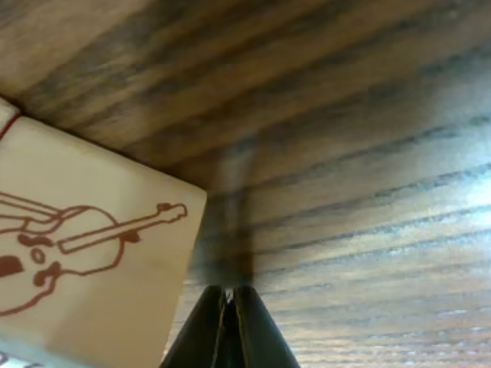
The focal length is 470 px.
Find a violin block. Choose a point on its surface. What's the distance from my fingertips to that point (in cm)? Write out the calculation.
Where the fingertips would meet: at (223, 309), depth ≈ 9.5 cm
Violin block: at (44, 281), depth ≈ 6.3 cm
Forward = object depth − fingertip depth = 6.3 − 9.5 = -3.2 cm
Right of the fingertips ≈ -2.4 cm
Down from the fingertips ≈ -1.6 cm
Total distance = √(forward² + right² + down²) = √((-3.2)² + (-2.4)² + (-1.6)²) = 4.3 cm
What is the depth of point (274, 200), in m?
0.073
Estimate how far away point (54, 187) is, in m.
0.068
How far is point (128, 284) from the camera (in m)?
0.066
